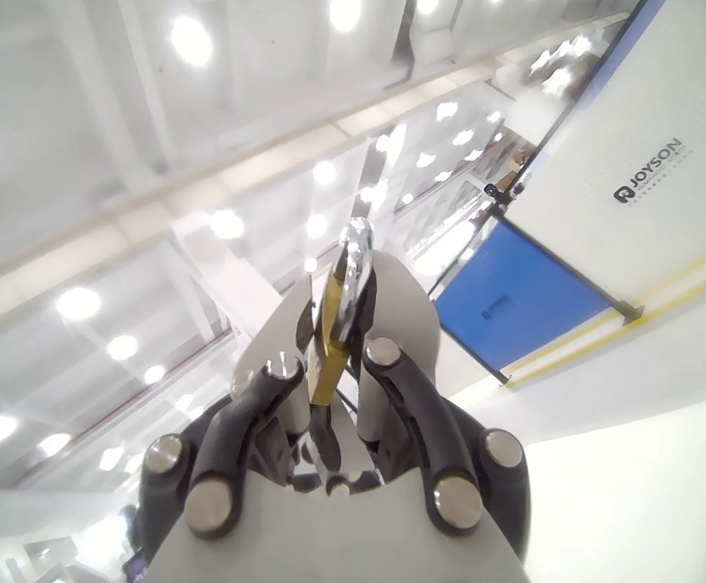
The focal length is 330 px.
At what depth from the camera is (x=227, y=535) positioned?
0.061 m

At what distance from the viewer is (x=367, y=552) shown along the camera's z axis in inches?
2.37

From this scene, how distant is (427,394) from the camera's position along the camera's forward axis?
3.40 inches

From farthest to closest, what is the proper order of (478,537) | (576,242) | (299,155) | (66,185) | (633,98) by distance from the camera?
(299,155) → (66,185) → (576,242) → (633,98) → (478,537)

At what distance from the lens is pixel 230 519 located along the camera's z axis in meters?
0.062

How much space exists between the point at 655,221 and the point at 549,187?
1.870 feet

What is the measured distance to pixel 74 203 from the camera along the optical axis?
3.191m

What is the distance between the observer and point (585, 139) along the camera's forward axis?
5.661 ft

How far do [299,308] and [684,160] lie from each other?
2.176 meters

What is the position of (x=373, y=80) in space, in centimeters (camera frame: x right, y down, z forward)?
(29.9, -336.2, 505.6)

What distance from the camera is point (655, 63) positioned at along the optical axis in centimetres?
135.1

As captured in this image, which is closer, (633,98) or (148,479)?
(148,479)

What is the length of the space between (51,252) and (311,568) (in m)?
4.113

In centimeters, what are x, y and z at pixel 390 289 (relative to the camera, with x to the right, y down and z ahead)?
(1.2, -0.1, 11.4)

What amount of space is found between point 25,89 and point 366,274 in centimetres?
385.5

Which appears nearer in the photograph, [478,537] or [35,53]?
[478,537]

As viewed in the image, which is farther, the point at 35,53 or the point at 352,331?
the point at 35,53

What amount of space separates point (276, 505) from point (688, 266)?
2.434 meters

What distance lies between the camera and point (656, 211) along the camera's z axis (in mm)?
1664

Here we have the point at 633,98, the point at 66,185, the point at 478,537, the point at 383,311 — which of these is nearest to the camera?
the point at 478,537

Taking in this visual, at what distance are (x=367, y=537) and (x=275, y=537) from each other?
1.8 centimetres

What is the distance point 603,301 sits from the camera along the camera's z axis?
2.080 m

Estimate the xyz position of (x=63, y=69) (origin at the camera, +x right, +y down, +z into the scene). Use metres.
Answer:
(-2.434, -1.864, 2.448)
